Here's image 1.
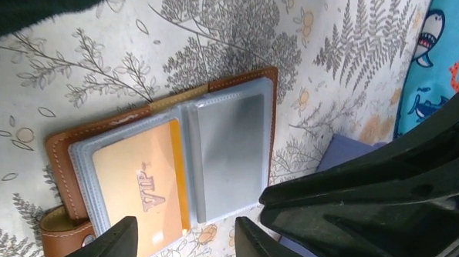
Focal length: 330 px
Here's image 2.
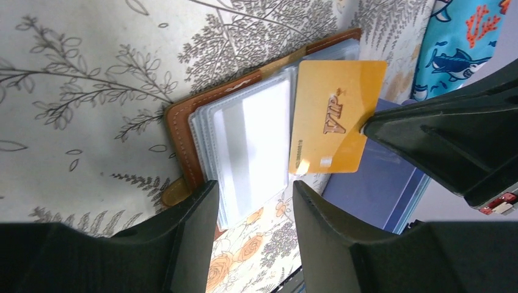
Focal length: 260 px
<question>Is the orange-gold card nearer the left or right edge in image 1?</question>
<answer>left</answer>
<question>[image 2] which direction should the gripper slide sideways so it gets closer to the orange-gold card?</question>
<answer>right</answer>
